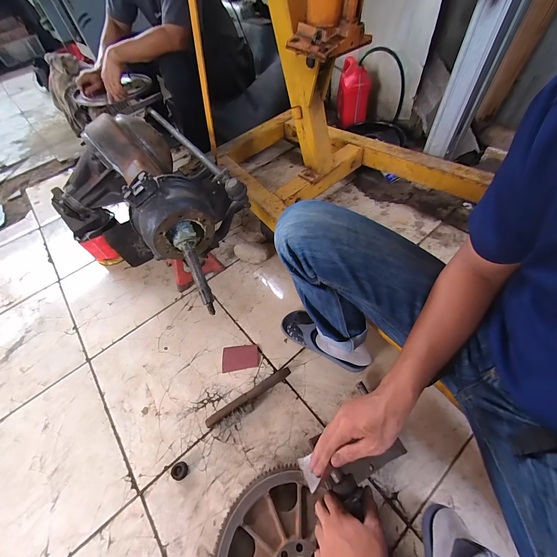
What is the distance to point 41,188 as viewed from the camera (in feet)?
4.363

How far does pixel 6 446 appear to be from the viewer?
0.669 m

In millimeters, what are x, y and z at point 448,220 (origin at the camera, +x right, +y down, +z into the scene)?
(615, -209, 946)

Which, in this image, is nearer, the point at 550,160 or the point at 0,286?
the point at 550,160

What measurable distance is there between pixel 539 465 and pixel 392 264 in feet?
0.931

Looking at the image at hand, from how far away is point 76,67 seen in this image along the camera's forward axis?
1052 mm

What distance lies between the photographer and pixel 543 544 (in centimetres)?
25.8

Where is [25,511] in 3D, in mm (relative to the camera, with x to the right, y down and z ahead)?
(-566, 523, 586)

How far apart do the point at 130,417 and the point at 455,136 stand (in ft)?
4.269

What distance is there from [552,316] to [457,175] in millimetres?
749

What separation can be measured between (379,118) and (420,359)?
1361 mm

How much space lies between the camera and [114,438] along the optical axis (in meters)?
0.655

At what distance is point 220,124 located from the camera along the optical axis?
1206mm

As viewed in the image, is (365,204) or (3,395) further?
(365,204)

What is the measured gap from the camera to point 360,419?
35.1 cm

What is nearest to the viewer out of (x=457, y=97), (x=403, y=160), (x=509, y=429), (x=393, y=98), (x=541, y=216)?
(x=541, y=216)

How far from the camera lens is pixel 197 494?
0.576m

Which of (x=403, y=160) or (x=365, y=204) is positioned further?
(x=365, y=204)

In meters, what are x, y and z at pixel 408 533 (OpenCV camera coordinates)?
(0.252, 0.492, 0.506)

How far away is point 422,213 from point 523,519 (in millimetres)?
895

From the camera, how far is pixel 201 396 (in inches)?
27.39

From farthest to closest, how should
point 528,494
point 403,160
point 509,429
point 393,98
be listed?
1. point 393,98
2. point 403,160
3. point 509,429
4. point 528,494

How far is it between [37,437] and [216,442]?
0.475 metres
